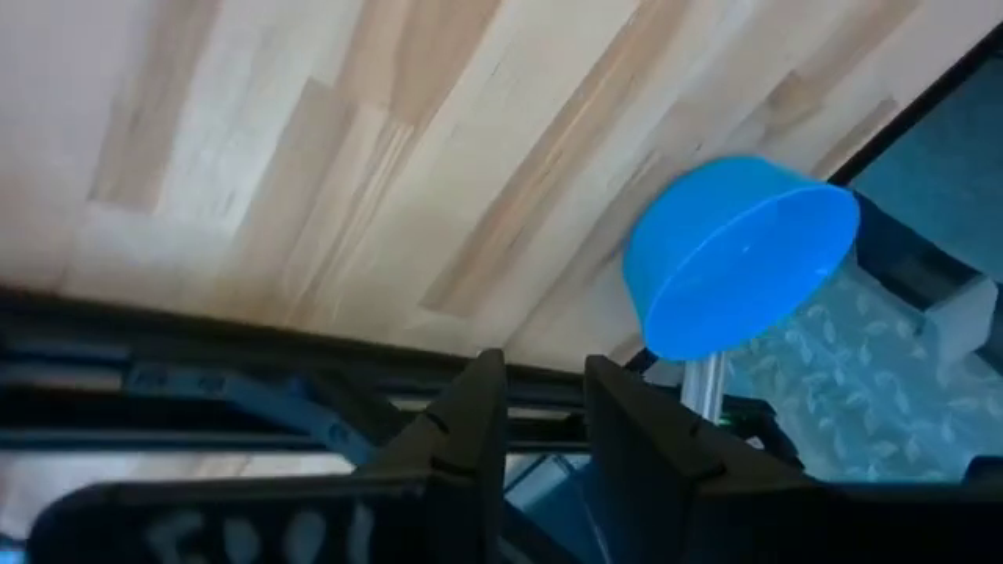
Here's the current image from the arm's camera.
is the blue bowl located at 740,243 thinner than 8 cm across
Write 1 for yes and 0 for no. 0
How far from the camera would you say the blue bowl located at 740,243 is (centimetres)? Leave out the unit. 28
